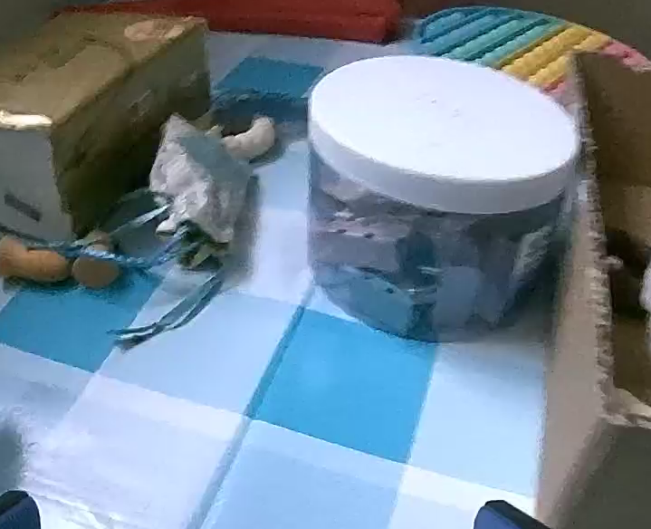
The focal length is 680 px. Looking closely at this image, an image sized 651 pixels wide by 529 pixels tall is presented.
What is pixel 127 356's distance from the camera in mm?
226

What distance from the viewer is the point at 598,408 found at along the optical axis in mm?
140

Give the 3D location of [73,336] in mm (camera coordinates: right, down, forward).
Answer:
(-91, 25, 232)

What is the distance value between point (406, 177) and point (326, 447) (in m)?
0.086

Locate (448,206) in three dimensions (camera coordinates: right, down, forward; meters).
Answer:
(0.038, -0.018, 0.204)

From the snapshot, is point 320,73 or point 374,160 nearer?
point 374,160

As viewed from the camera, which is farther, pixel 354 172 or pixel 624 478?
pixel 354 172

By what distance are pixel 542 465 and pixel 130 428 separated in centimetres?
12.9

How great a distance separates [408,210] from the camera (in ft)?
0.684

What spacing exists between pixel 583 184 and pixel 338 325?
0.329 feet

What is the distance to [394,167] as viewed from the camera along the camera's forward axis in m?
0.202

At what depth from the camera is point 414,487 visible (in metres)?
0.191

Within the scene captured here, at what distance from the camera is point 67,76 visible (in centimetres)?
26.9

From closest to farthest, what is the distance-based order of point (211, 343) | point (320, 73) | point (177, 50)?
point (211, 343), point (177, 50), point (320, 73)

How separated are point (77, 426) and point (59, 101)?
13.0 centimetres

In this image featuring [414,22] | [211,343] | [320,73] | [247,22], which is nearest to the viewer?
[211,343]

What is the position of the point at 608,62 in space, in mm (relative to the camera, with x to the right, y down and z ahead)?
(136, -99, 293)

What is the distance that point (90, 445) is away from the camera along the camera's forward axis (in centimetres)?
19.6

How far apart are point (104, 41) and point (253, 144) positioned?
0.089m

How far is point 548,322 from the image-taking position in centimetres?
25.1

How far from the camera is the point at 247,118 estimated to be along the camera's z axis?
0.343 meters

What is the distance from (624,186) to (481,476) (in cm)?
19.6

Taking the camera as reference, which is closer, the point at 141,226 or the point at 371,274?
the point at 371,274
